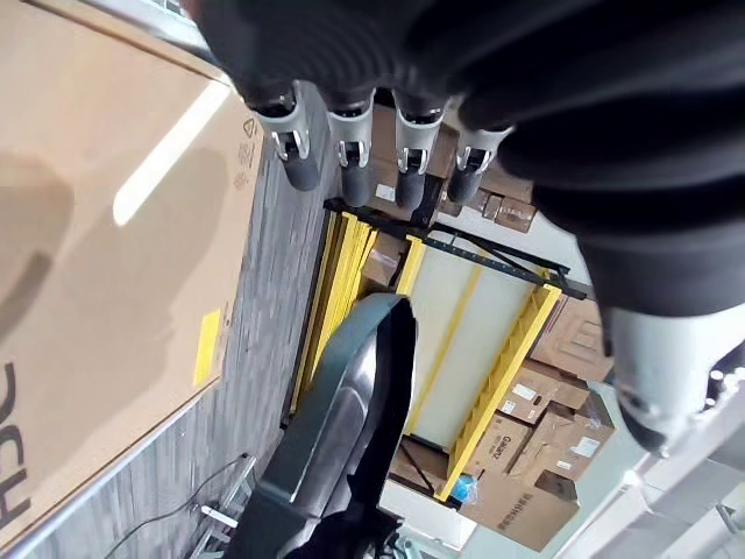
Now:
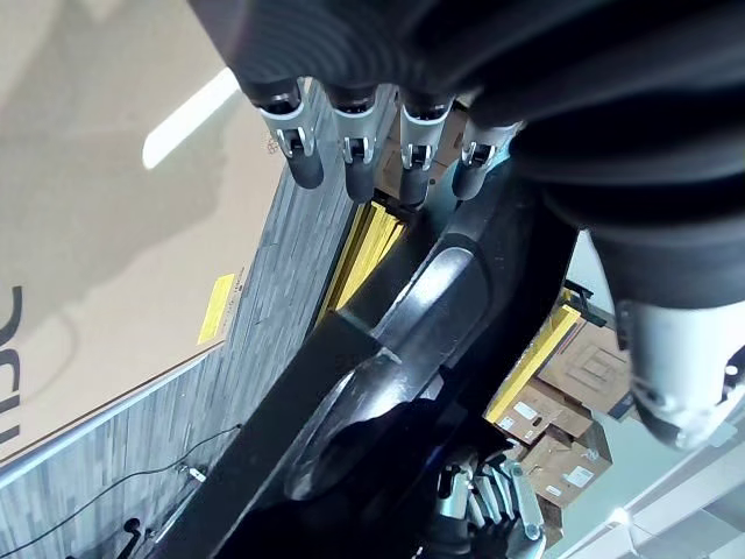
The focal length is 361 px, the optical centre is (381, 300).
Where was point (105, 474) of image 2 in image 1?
[115, 528]
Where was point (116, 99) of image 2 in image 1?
[80, 168]
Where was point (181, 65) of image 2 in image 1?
[138, 125]
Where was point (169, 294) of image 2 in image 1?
[157, 342]
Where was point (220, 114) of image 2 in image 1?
[182, 163]
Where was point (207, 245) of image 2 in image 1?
[188, 288]
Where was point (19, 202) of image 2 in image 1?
out of view
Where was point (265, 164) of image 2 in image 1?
[233, 201]
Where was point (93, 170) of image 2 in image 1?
[67, 239]
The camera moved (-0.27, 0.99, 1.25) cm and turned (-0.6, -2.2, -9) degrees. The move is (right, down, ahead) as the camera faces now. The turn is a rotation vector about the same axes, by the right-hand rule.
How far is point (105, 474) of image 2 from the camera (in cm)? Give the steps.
Match in image 1: (115, 528)
Lens distortion: small
Corrected for the turn = (115, 528) rotated by (0.6, 2.2, 9) degrees = (107, 475)
Parallax in x = 107 - 105 = 2 px, too small to triangulate
Depth: about 134.4 cm
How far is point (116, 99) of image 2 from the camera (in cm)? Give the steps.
Match in image 1: (80, 168)
Lens distortion: small
Corrected for the turn = (80, 168) rotated by (0.6, 2.2, 9) degrees = (125, 124)
Parallax in y = 124 - 99 = 25 px
Pixels from centre = 124 - 300 = -176 px
Depth = (focal length * move down - pixels from centre * move ahead) / parallax = (361 * 0.99 - (-176) * 1.25) / 25 = (357.39 - (-220)) / 25 = 577.39 / 25 = 23.1 cm
